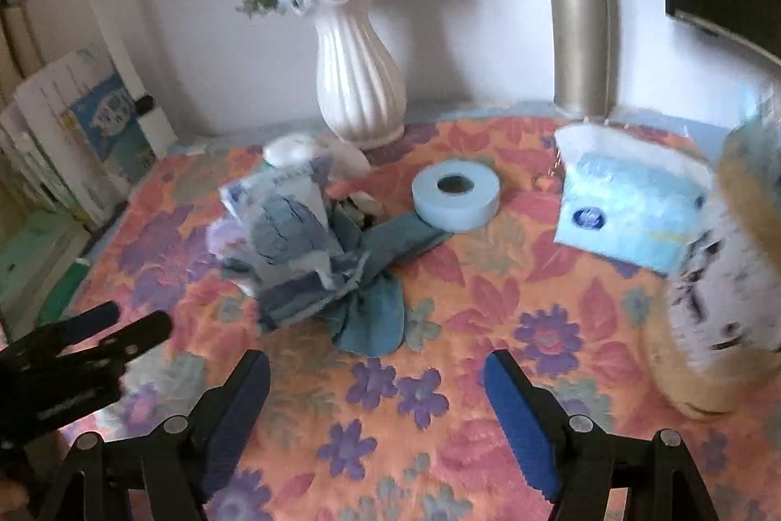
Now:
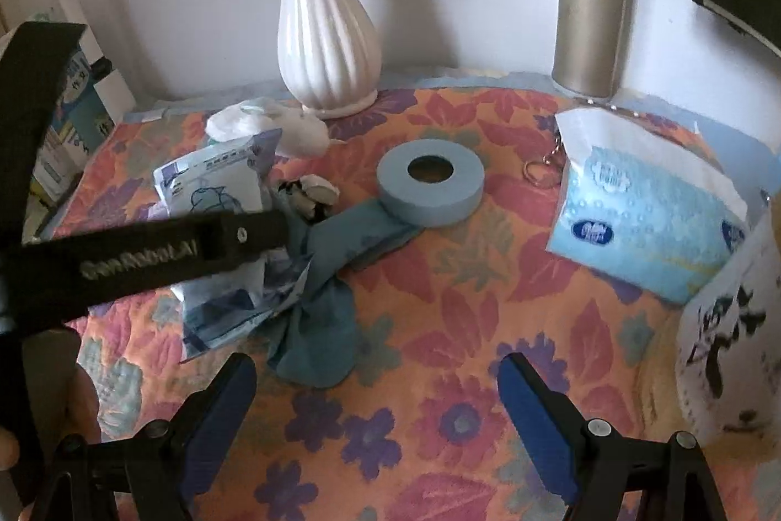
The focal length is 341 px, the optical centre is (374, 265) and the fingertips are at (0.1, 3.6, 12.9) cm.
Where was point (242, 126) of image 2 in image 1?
[296, 154]
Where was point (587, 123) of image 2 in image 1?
[580, 136]
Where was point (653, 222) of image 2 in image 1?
[635, 203]
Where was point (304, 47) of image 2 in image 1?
[341, 87]
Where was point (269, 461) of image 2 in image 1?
[331, 423]
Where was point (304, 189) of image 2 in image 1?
[355, 203]
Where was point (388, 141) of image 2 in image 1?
[417, 165]
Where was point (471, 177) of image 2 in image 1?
[489, 189]
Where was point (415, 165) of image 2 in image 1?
[442, 182]
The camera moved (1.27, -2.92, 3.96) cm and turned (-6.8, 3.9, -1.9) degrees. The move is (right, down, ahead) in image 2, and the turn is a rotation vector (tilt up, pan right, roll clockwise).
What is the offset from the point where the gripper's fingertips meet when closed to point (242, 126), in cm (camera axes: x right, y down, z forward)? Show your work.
Same point in image 1: (296, 154)
Lens distortion: too large to triangulate
Depth by eye ≈ 20.0 cm
Right of the camera ≈ -8.8 cm
Down from the camera ≈ -9.2 cm
From the fingertips = (right, down, depth) - fingertips = (-8.8, -9.2, 20.0) - (0.1, 3.6, 12.9) = (-8.9, -12.8, 7.1) cm
Between the fingers? no
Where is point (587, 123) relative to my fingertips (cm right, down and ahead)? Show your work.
Same point in image 1: (580, 136)
Lens distortion: too large to triangulate
Depth by eye ≈ 15.9 cm
Right of the camera ≈ 12.5 cm
Down from the camera ≈ -8.3 cm
From the fingertips = (right, down, depth) - fingertips = (12.5, -8.3, 15.9) - (0.1, 3.6, 12.9) = (12.4, -11.9, 3.0) cm
Between the fingers? no
